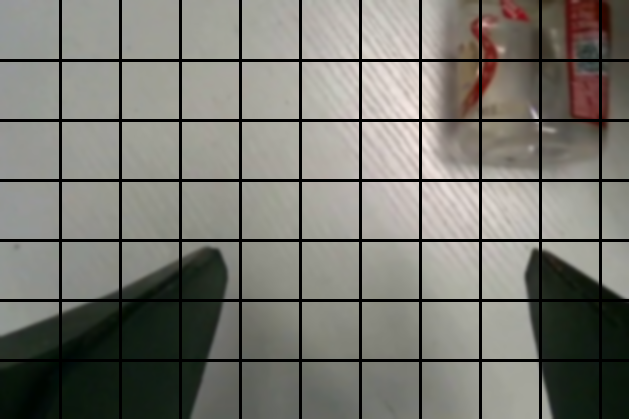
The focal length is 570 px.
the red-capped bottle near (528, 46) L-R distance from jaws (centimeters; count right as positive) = +5.5
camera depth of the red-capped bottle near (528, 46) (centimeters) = 21.3
